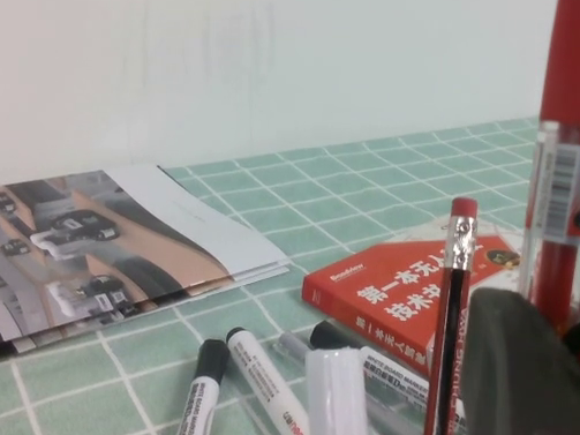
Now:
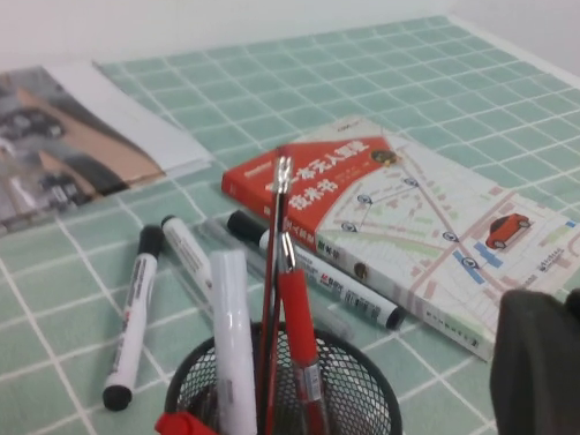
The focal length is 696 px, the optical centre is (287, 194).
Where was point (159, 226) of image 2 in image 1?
[224, 341]
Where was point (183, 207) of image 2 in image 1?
[255, 318]
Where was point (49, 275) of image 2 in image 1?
[79, 404]
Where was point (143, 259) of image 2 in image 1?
[201, 383]
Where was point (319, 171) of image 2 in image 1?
[424, 274]
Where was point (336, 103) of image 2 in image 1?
[433, 202]
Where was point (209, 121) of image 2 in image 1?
[285, 222]
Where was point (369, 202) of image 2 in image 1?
hidden
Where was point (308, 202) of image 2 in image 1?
[413, 311]
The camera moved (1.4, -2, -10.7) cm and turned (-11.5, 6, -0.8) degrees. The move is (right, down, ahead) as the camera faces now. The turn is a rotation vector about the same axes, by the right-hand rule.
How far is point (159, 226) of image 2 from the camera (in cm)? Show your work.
Match in image 1: (224, 341)
Lens distortion: small
With the camera's turn undone = (224, 341) rotated by (11.5, -6, 0.8) degrees = (150, 199)
Shift in y = 199 − 226 = -27 px
Pixels from centre = 199 − 194 = 5 px
Depth = (focal length × move down − pixels from centre × move ahead) / shift = (696 × (-2) − 5 × (-10.7)) / (-27) = (-1392 − (-53.5)) / (-27) = -1338.5 / (-27) = 49.6 cm
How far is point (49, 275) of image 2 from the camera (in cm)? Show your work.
Match in image 1: (79, 404)
Lens distortion: small
With the camera's turn undone = (79, 404) rotated by (11.5, -6, 0.8) degrees = (5, 260)
Shift in x = 5 − 49 = -44 px
Pixels from centre = 5 − 287 = -282 px
Depth = (focal length × move right − pixels from centre × move ahead) / shift = (696 × 1.4 − (-282) × (-10.7)) / (-44) = (974.4 − 3017.4) / (-44) = -2043 / (-44) = 46.4 cm
